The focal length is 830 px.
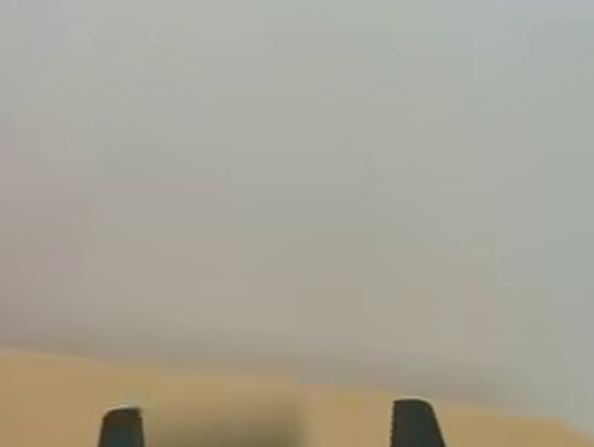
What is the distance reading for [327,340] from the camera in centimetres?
45.9

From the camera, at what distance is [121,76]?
413 millimetres

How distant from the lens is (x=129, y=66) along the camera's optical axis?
1.349 ft

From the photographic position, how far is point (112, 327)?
471 millimetres

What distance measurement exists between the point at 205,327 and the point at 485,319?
0.152 meters

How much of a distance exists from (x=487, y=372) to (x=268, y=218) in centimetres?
14.5

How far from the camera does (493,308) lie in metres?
0.441

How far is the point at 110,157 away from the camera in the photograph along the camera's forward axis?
1.417 feet

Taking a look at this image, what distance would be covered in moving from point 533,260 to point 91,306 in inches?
9.53

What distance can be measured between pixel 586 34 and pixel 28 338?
0.338 m

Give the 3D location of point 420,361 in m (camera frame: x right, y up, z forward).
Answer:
(0.066, -0.075, 0.455)

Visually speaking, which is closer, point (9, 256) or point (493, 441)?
point (493, 441)

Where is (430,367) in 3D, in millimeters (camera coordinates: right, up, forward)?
(72, -79, 455)

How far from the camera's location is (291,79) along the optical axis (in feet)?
1.328

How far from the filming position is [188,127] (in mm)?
421

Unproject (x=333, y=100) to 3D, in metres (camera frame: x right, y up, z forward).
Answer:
(0.017, 0.060, 0.407)

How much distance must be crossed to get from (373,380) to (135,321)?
0.453 feet

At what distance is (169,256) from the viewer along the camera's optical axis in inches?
17.74

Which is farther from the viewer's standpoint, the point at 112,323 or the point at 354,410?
the point at 112,323

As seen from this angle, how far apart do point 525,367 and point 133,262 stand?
219mm

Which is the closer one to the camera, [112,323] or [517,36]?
[517,36]
